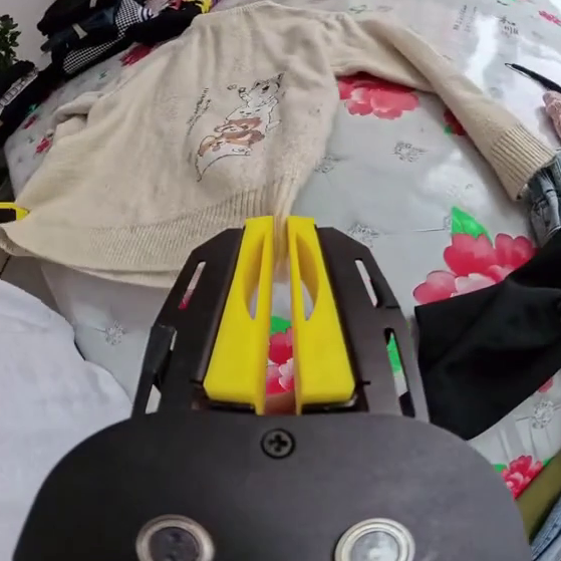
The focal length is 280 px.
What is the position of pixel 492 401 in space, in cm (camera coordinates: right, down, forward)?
(21.2, 13.3, 23.3)

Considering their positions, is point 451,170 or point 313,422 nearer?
point 313,422

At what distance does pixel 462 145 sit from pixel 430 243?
0.175 meters

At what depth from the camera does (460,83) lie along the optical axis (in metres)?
0.318

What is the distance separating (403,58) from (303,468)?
586 millimetres

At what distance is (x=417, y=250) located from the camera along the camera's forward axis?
31.5 cm

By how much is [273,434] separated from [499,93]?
1.959 ft

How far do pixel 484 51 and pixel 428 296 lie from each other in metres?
0.543

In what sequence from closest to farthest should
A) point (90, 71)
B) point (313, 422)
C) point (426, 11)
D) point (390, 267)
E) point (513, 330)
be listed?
point (313, 422) < point (513, 330) < point (390, 267) < point (426, 11) < point (90, 71)

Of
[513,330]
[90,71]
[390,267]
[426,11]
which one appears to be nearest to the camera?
[513,330]

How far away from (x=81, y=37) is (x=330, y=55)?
93.9 centimetres

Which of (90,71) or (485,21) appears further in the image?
(90,71)

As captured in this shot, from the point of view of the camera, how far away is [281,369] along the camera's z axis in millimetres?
308

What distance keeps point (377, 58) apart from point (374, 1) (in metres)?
0.332

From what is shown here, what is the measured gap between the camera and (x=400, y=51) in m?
0.373

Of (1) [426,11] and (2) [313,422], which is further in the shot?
(1) [426,11]

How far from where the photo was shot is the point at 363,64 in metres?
0.388

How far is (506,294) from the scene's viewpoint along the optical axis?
0.240 m

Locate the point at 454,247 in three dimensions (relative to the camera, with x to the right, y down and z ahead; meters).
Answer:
(0.210, -0.032, 0.306)

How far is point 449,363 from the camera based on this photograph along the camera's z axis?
0.250m

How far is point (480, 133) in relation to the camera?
11.87 inches

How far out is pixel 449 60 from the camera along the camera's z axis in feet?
1.239

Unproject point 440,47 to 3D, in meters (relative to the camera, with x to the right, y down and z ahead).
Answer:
(0.338, -0.450, 0.390)
